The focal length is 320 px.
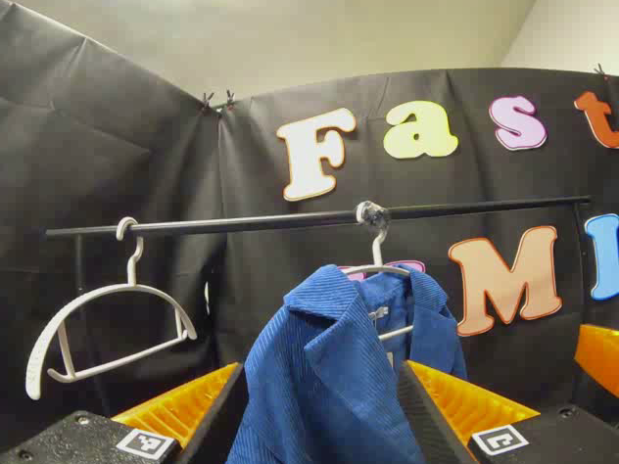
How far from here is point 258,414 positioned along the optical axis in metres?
0.202

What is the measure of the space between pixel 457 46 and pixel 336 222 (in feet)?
7.475

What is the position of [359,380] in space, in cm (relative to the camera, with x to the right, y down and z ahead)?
(4.1, 14.1, 23.3)

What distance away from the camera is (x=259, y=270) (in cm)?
94.8

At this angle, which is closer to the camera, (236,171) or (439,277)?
(439,277)

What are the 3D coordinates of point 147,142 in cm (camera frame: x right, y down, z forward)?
(-47.6, -29.2, 79.3)

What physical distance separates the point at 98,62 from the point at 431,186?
104.1cm

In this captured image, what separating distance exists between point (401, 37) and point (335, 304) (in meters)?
2.290

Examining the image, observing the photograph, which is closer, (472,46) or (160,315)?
(160,315)

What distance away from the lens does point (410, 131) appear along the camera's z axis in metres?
0.873

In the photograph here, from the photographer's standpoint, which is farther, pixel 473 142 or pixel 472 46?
pixel 472 46

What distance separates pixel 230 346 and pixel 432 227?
0.740 m

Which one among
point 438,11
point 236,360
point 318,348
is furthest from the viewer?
point 438,11

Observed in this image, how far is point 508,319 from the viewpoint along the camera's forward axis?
687mm

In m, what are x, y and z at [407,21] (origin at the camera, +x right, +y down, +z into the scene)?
(0.645, -1.603, 1.571)

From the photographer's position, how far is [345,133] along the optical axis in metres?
0.949

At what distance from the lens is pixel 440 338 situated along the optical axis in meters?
0.378

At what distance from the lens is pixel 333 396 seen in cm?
23.8

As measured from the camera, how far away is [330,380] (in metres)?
0.234

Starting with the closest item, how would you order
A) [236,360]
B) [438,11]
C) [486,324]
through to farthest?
[486,324]
[236,360]
[438,11]

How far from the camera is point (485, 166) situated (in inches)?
30.76

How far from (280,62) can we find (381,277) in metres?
2.112

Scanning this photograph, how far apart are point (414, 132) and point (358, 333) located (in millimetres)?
811
